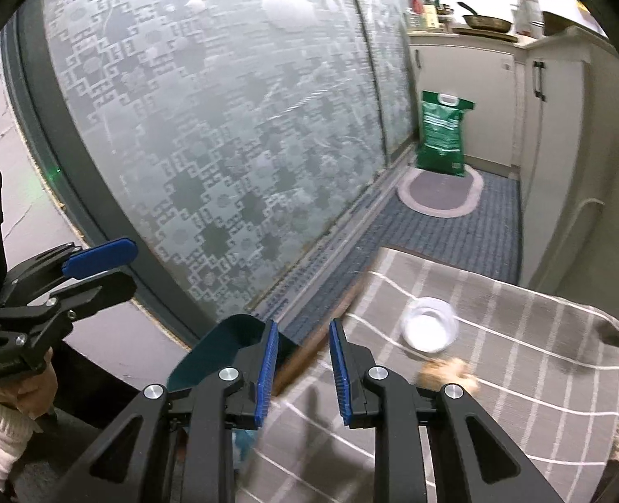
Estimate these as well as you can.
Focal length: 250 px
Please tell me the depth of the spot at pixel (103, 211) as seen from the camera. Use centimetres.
28.4 centimetres
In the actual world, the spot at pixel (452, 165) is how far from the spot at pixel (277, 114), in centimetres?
98.3 centimetres
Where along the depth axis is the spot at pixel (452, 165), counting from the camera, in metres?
1.074 metres
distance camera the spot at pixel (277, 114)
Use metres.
0.504 metres
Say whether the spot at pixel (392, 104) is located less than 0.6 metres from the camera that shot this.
no
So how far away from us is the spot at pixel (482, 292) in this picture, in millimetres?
164 millimetres
